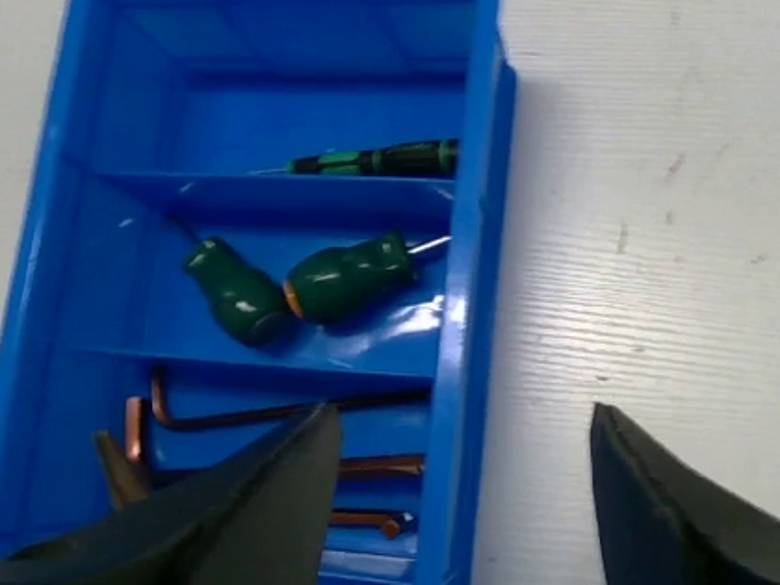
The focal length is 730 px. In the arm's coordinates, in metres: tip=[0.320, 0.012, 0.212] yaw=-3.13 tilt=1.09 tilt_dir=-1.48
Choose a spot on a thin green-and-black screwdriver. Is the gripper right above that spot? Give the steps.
Thin green-and-black screwdriver: at (429, 156)
Spot straight below the gripper: (546, 457)
Gap right in the picture ≈ -0.049 m
Gap up in the picture ≈ 0.136 m
Picture right, in the arm's axes = (cos(yaw), sin(yaw)) = (cos(-3.13), sin(-3.13)) = (-1.000, -0.012)
Picture up, in the arm's axes = (-sin(yaw), cos(yaw)) = (0.012, -1.000)
Move = gap right × picture right + gap up × picture up = -0.049 × (-1.000, -0.012) + 0.136 × (0.012, -1.000) = (0.051, -0.135) m
Target = tip + move = (0.320, 0.012) + (0.051, -0.135) = (0.371, -0.123) m
Length of the move = √(0.051² + (-0.135)²) = 0.144 m
Lined up (within 0.02 m)? 0.144 ≥ 0.02, so no
